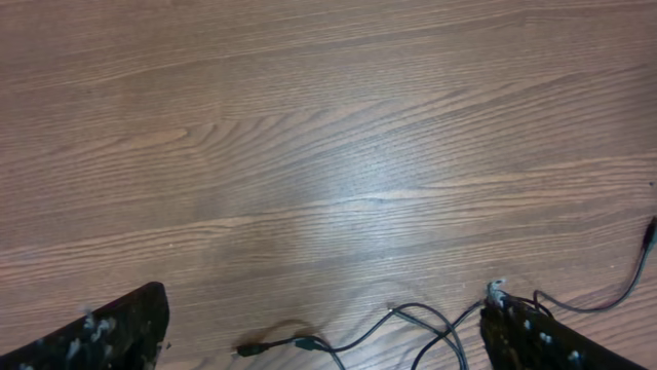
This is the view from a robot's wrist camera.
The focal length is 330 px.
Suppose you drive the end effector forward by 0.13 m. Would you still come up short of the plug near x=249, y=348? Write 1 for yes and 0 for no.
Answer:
1
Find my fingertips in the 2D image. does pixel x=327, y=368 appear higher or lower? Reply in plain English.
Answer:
In the 2D image, pixel x=327, y=368 appears lower than the fingertips.
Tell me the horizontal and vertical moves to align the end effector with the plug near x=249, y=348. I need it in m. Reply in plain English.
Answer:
Adjust 0.096 m left and 0.280 m down.
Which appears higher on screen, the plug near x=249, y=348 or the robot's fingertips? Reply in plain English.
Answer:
In the image, the robot's fingertips appear higher than the plug near x=249, y=348.
